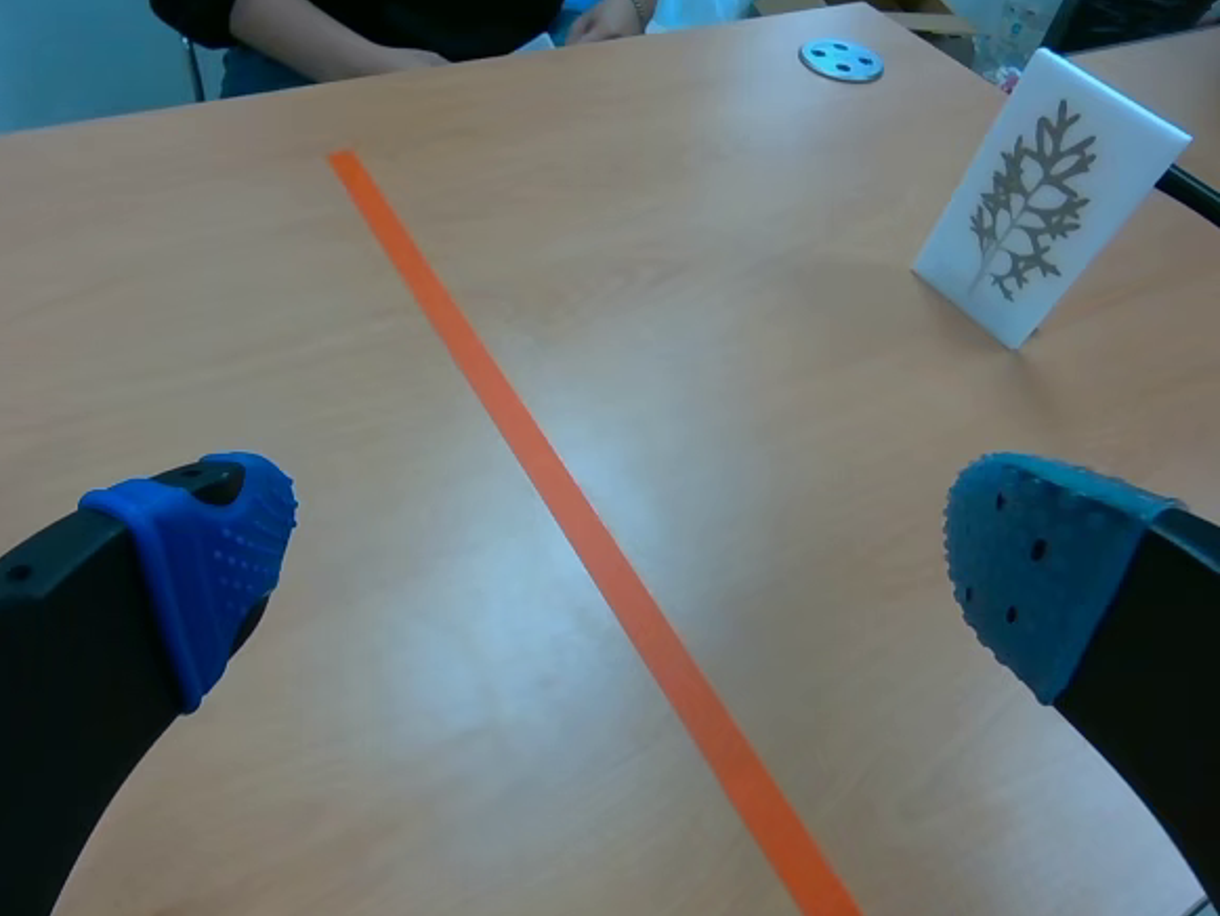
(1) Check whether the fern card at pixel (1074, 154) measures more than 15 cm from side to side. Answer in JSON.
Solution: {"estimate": false}
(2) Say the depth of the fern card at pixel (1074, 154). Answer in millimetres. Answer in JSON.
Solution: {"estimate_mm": 444}
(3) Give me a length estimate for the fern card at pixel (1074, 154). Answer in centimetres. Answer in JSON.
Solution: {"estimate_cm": 14.7}
